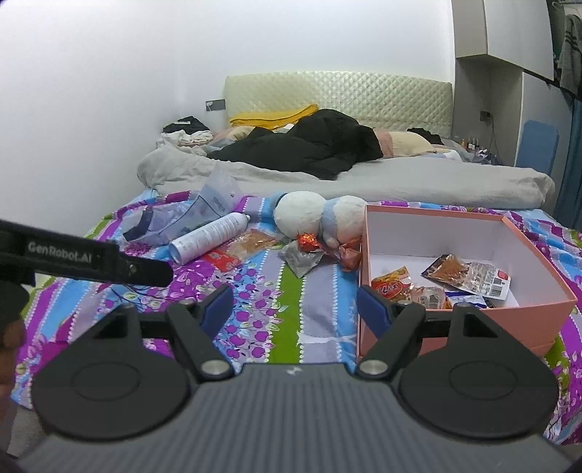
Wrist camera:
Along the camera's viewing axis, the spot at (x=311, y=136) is 104.5 cm out.
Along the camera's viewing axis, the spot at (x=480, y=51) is 122.6 cm out.
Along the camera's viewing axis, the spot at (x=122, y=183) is 143.5 cm out.
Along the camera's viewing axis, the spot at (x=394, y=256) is 56.6 cm out.
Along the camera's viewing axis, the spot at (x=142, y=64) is 141.9 cm out.
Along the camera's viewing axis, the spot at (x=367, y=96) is 181.5 cm out.
